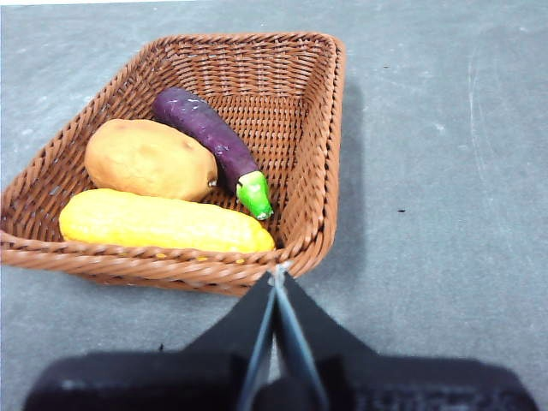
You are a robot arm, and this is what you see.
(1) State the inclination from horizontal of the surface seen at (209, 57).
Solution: Around 79°.
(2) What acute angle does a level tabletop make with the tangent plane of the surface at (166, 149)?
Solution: Around 25°.
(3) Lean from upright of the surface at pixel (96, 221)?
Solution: Around 67°.
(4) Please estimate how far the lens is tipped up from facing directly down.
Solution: Around 46°.
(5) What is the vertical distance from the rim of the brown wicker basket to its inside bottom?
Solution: Around 5.9 centimetres.
